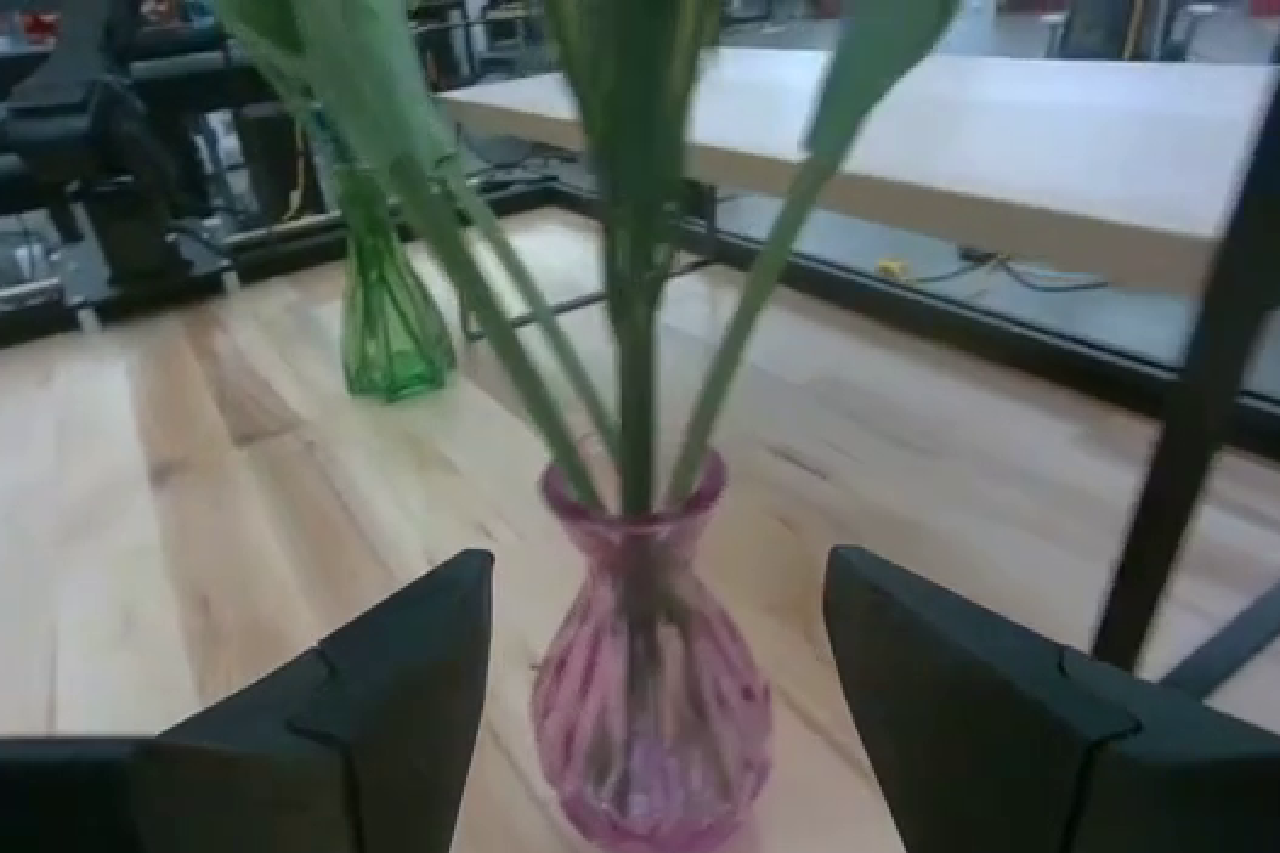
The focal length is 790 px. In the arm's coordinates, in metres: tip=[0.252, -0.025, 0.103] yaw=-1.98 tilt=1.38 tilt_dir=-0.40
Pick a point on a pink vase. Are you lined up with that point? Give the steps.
Pink vase: at (649, 705)
Going straight down, the gripper lands: below the picture
Error right in the picture ≈ -0.001 m
Error up in the picture ≈ 0.033 m
Picture right, in the arm's axes = (cos(yaw), sin(yaw)) = (cos(-1.98), sin(-1.98)) = (-0.398, -0.917)
Picture up, in the arm's axes = (-sin(yaw), cos(yaw)) = (0.917, -0.398)
Move = error right × picture right + error up × picture up = -0.001 × (-0.398, -0.917) + 0.033 × (0.917, -0.398) = (0.031, -0.012) m
Goal = tip + move = (0.252, -0.025) + (0.031, -0.012) = (0.283, -0.037) m
Distance to move = √(0.031² + (-0.012)²) = 0.033 m
Lined up (within 0.02 m)? 0.033 ≥ 0.02, so no
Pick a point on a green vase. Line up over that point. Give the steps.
Green vase: at (397, 348)
Going straight down, the gripper lands: below the picture
Error right in the picture ≈ -0.125 m
Error up in the picture ≈ 0.323 m
Picture right, in the arm's axes = (cos(yaw), sin(yaw)) = (cos(-1.98), sin(-1.98)) = (-0.398, -0.917)
Picture up, in the arm's axes = (-sin(yaw), cos(yaw)) = (0.917, -0.398)
Move = error right × picture right + error up × picture up = -0.125 × (-0.398, -0.917) + 0.323 × (0.917, -0.398) = (0.346, -0.014) m
Goal = tip + move = (0.252, -0.025) + (0.346, -0.014) = (0.598, -0.039) m
Distance to move = √(0.346² + (-0.014)²) = 0.346 m
Lined up already (within 0.02 m)? 0.346 ≥ 0.02, so no
